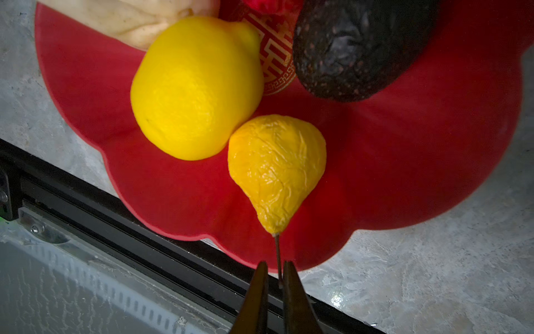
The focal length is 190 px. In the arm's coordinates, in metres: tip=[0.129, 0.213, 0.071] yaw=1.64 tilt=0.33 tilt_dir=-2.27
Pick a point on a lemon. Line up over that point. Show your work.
Lemon: at (197, 91)
Spot straight below the gripper: (280, 244)
Gap right in the image ≈ -0.036 m
Gap up in the image ≈ 0.082 m
Image right, in the arm's axes = (cos(yaw), sin(yaw)) = (cos(1.64), sin(1.64)) = (-0.069, 0.998)
Image up, in the arm's axes = (-sin(yaw), cos(yaw)) = (-0.998, -0.069)
Move = gap right · image right + gap up · image up = -0.036 · (-0.069, 0.998) + 0.082 · (-0.998, -0.069) = (-0.079, -0.042) m
New position = tip + move = (0.129, 0.213) + (-0.079, -0.042) = (0.050, 0.171) m
Distance to move = √((-0.079)² + (-0.042)²) = 0.089 m
Lined up before the move (within 0.02 m)? 0.089 ≥ 0.02, so no
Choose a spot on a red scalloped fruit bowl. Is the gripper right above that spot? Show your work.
Red scalloped fruit bowl: at (418, 143)
Spot straight below the gripper: (280, 244)
Gap right in the image ≈ 0.069 m
Gap up in the image ≈ 0.058 m
Image right, in the arm's axes = (cos(yaw), sin(yaw)) = (cos(1.64), sin(1.64)) = (-0.069, 0.998)
Image up, in the arm's axes = (-sin(yaw), cos(yaw)) = (-0.998, -0.069)
Move = gap right · image right + gap up · image up = 0.069 · (-0.069, 0.998) + 0.058 · (-0.998, -0.069) = (-0.063, 0.065) m
New position = tip + move = (0.129, 0.213) + (-0.063, 0.065) = (0.066, 0.278) m
Distance to move = √((-0.063)² + 0.065²) = 0.091 m
Lined up (within 0.02 m)? 0.091 ≥ 0.02, so no
